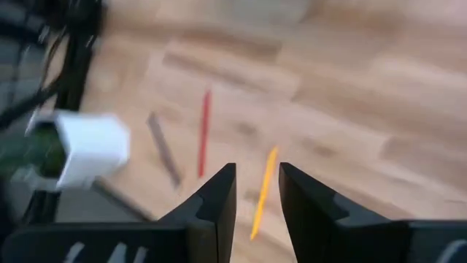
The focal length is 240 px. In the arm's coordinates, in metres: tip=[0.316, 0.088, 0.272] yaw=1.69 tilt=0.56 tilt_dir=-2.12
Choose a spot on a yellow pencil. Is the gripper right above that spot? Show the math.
Yellow pencil: pixel (263, 191)
Where the gripper would land: (326, 141)
Gap right in the picture ≈ -0.099 m
Gap up in the picture ≈ -0.088 m
Picture right, in the arm's axes = (cos(yaw), sin(yaw)) = (cos(1.69), sin(1.69)) = (-0.119, 0.993)
Picture up, in the arm's axes = (-sin(yaw), cos(yaw)) = (-0.993, -0.119)
Move = gap right * picture right + gap up * picture up = -0.099 * (-0.119, 0.993) + (-0.088) * (-0.993, -0.119) = (0.099, -0.088) m
Target = tip + move = (0.316, 0.088) + (0.099, -0.088) = (0.415, 0.000) m
Length of the move = sqrt(0.099^2 + (-0.088)^2) = 0.132 m
Lined up (within 0.02 m)? 0.132 >= 0.02, so no
